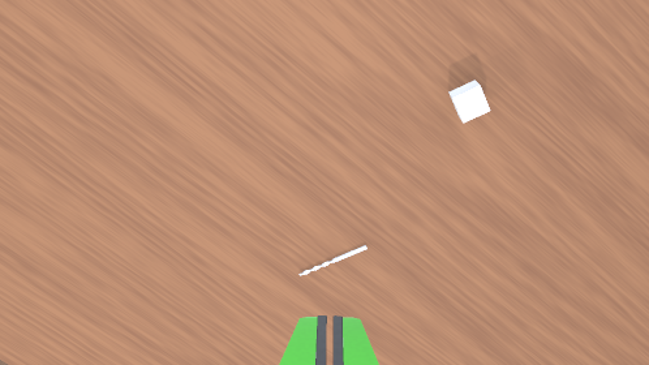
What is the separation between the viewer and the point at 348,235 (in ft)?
1.465

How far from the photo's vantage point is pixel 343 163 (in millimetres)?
426

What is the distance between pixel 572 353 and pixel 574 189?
0.470ft

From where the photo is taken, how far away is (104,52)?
1.313 feet

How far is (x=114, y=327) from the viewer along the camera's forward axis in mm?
482

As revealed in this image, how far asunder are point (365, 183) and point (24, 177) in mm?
246

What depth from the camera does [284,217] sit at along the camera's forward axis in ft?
1.450

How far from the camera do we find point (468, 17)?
387 millimetres

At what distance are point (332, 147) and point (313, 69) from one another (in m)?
0.056

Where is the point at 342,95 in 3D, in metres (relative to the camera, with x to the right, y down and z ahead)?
(0.012, -0.058, 0.408)

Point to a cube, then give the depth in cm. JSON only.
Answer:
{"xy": [469, 101], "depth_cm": 38.8}

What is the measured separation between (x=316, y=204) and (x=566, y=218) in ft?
0.594

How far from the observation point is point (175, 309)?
1.555 feet

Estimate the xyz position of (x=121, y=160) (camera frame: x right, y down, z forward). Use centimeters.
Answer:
(-14.4, -1.5, 42.8)

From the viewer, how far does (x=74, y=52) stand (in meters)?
0.401
